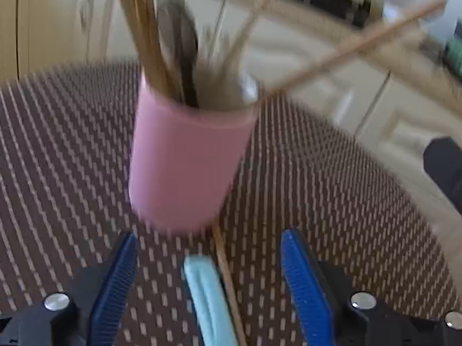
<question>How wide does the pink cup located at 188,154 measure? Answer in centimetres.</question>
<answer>Best guess: 7.4 centimetres.</answer>
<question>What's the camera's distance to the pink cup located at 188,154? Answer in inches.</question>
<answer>Close to 8.1 inches.</answer>
